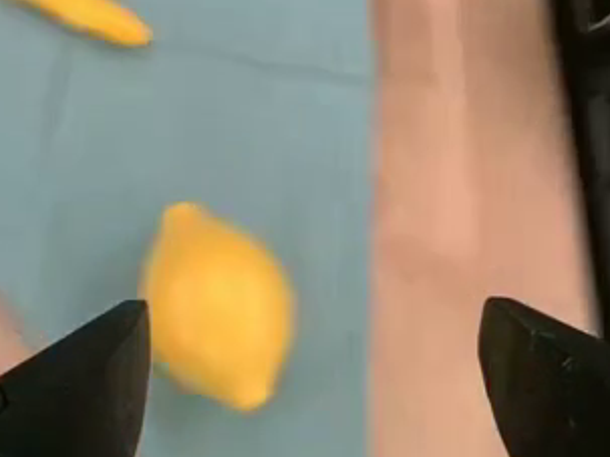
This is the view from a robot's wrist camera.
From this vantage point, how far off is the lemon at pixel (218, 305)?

Around 17.3 centimeters

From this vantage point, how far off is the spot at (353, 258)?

Around 22.8 centimeters

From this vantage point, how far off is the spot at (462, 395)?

Around 22.4 centimeters

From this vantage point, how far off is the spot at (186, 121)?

Around 22.9 centimeters

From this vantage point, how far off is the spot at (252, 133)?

Around 23.5 centimeters

